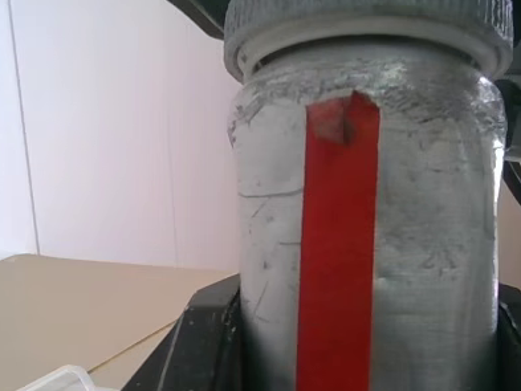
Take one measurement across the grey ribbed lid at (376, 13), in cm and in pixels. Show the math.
Real size ≈ 3.9 cm
Edges: (226, 16), (512, 11)
Size in the image = √((512 - 226)² + (16 - 11)²) = 286 px
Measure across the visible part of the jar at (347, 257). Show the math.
Real size ≈ 3.5 cm
Edges: (241, 257), (496, 257)
Size in the image = 496 - 241 = 255 px
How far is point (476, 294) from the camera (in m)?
0.069
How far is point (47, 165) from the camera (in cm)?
82.4
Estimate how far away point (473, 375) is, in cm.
6.9
